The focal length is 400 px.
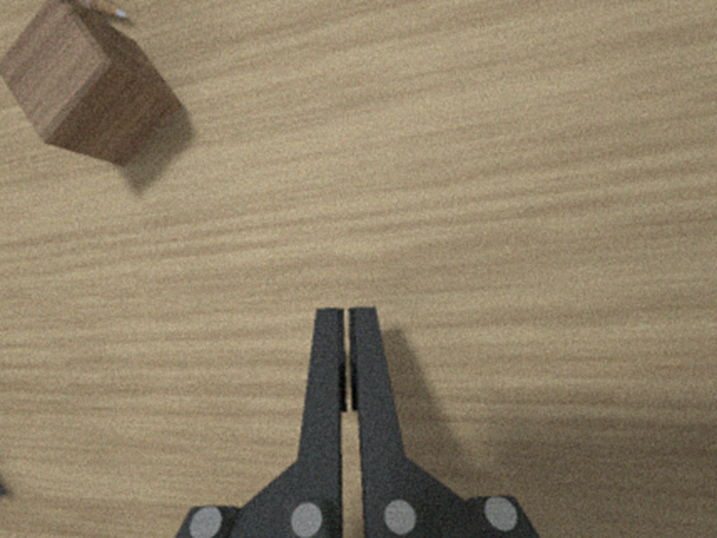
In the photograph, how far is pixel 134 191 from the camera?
0.141 metres

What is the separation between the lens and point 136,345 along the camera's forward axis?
0.464 feet

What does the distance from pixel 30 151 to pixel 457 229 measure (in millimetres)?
167

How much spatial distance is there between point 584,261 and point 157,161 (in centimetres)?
13.8

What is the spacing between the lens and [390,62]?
0.118m

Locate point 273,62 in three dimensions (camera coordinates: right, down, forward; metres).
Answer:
(-0.028, -0.067, 0.127)

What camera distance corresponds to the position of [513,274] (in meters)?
0.110

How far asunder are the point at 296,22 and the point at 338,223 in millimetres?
66

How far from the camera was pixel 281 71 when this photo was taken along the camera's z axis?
12.7 centimetres

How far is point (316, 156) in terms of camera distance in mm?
124

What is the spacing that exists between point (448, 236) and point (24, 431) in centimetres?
17.8

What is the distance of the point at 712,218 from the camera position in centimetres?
9.9

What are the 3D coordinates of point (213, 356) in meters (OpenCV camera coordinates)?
(-0.049, 0.029, 0.134)

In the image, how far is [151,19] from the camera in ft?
0.456
